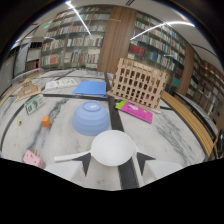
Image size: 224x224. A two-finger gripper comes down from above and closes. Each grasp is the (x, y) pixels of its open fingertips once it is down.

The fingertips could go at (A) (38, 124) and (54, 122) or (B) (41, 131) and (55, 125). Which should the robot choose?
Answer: A

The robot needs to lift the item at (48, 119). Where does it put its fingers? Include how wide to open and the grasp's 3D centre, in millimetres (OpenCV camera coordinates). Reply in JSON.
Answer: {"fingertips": [[40, 125], [52, 120]], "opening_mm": 60, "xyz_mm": [-254, 41, 264]}

